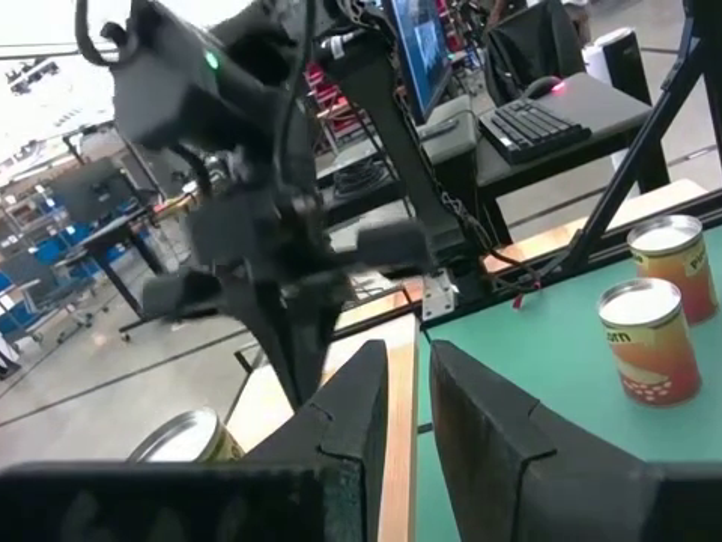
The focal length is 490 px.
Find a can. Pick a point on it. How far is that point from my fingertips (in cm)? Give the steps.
Where the fingertips would meet: at (409, 360), depth ~ 11.0 cm
Can: at (641, 315), depth ~ 41.6 cm
Ahead = object depth - fingertip depth = 41.6 - 11.0 = 30.6 cm
Right of the fingertips ~ 22.8 cm
Down from the fingertips ~ 1.5 cm
Distance = sqrt(ahead**2 + right**2 + down**2) = sqrt(30.6**2 + 22.8**2 + 1.5**2) = 38.2 cm
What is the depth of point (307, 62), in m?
0.327
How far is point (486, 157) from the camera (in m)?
1.106
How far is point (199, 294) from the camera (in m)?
0.311
